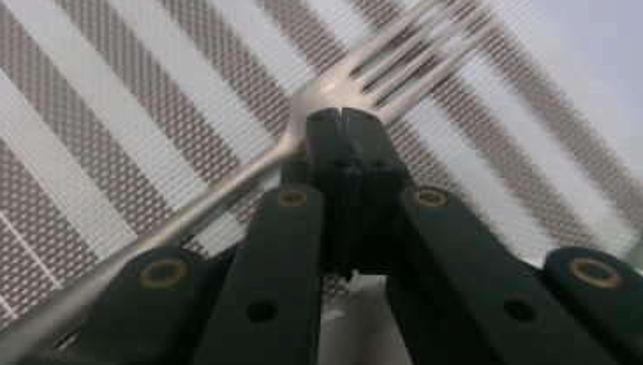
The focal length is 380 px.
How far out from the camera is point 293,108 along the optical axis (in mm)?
110

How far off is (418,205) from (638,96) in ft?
0.33

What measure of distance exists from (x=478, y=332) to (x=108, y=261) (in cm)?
8.9

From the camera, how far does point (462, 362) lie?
0.06 m

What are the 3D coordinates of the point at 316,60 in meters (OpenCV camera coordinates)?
(-0.002, -0.036, 0.113)

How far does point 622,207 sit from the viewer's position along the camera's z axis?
0.12 meters

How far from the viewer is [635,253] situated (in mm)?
118

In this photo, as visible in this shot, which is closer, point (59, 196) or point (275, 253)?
point (275, 253)

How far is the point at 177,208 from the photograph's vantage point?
0.10 m

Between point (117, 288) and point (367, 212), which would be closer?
point (117, 288)

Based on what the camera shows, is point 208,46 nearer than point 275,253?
No

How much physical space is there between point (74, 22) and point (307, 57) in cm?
6.6

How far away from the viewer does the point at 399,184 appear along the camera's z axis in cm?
8.3

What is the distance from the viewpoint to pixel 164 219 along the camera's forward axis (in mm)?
102

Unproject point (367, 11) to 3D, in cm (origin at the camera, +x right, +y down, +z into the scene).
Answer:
(1.4, -5.2, 11.7)

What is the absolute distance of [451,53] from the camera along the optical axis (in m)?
0.12

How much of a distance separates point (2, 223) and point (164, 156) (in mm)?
44
